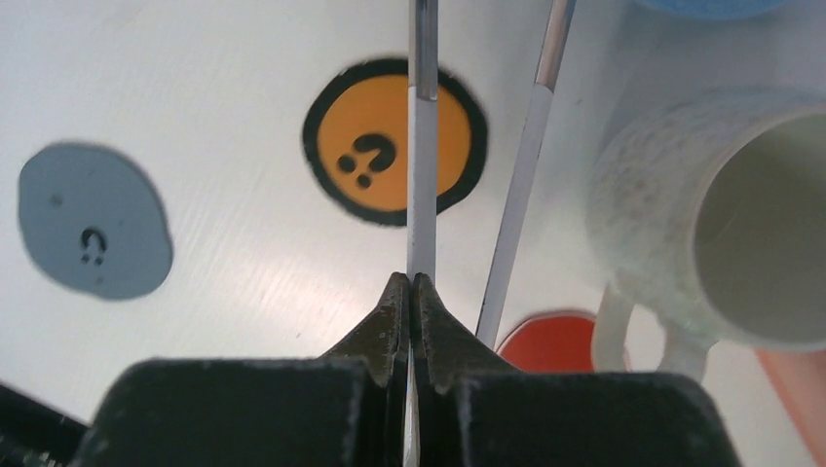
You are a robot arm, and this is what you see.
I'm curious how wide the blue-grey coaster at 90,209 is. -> 0.082 m
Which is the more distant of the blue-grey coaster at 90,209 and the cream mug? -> the blue-grey coaster
